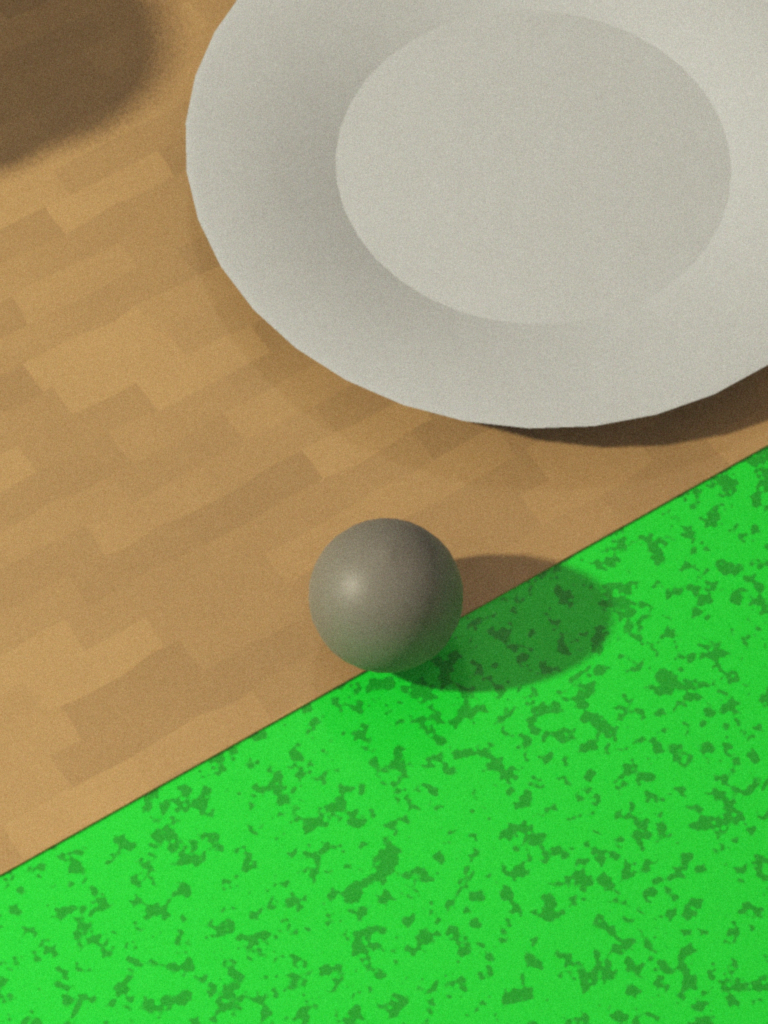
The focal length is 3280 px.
Prompt: Of the two, the ball at (385, 595) and the spot at pixel (551, 101), which one is farther back?
A. the spot at pixel (551, 101)
B. the ball at (385, 595)
Response: A.

Prompt: Kindly provide the distance between the spot at pixel (363, 379) and the ball at (385, 595).
A. 2.5 cm
B. 16.7 cm
C. 8.9 cm
D. 4.7 cm
Response: C.

Prompt: What is the depth value of the spot at pixel (528, 293)?
A. 98.1 cm
B. 180.3 cm
C. 53.4 cm
Response: A.

Prompt: distance from camera to the spot at pixel (363, 379)?
A. 21.5 cm
B. 94.8 cm
C. 45.1 cm
Response: B.

Prompt: What's the camera's distance to the spot at pixel (385, 362)?
A. 95.4 cm
B. 172.5 cm
Response: A.

